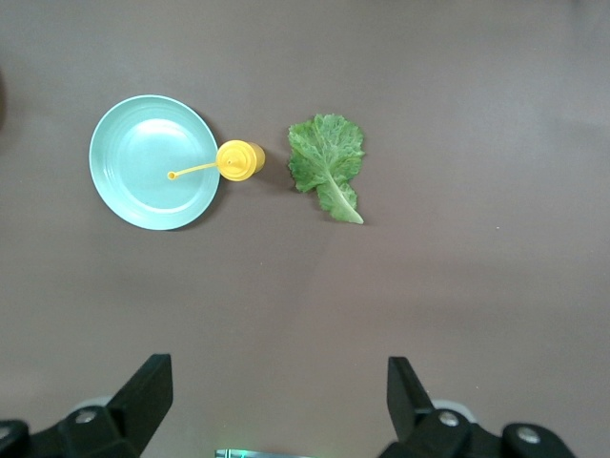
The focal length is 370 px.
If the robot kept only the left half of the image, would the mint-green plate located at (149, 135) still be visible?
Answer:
Yes
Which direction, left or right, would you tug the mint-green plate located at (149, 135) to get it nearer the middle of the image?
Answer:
Right
